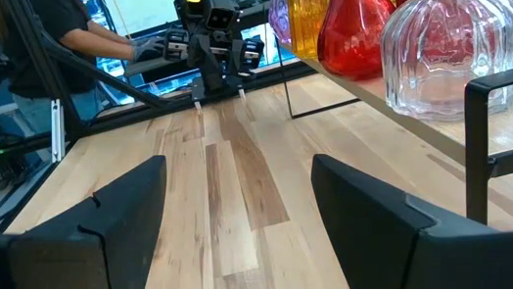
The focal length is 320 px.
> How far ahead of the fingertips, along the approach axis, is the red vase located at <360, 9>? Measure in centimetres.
15.9
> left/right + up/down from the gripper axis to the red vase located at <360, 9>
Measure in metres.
right 0.103; up 0.045
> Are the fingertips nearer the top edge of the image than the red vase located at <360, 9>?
no
